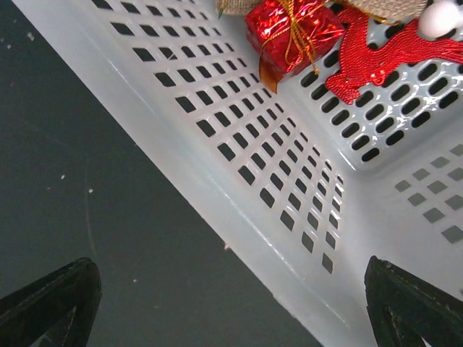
In the gripper's forward direction, the gap from the tips to the red gift box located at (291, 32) measures 0.083 meters.
Lining my fingers up with the red gift box takes a sideways move of 0.027 meters to the right.
In the gripper's camera frame, the direction toward the red gift box is up.
